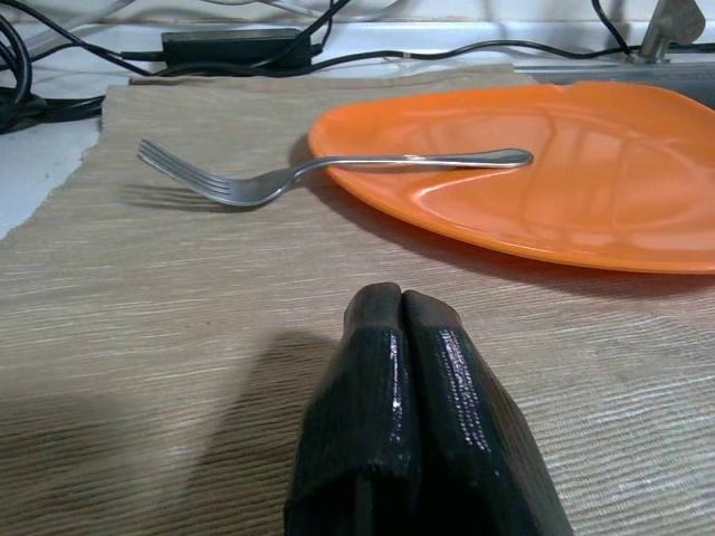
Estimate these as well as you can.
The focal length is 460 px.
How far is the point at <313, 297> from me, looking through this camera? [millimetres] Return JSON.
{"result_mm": 145}
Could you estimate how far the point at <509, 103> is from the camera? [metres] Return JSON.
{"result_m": 0.311}
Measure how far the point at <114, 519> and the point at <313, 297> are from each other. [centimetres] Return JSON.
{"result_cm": 7.7}
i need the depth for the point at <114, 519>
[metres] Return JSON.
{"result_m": 0.088}
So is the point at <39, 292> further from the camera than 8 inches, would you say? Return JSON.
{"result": false}
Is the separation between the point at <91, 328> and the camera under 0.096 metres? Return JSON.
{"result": false}
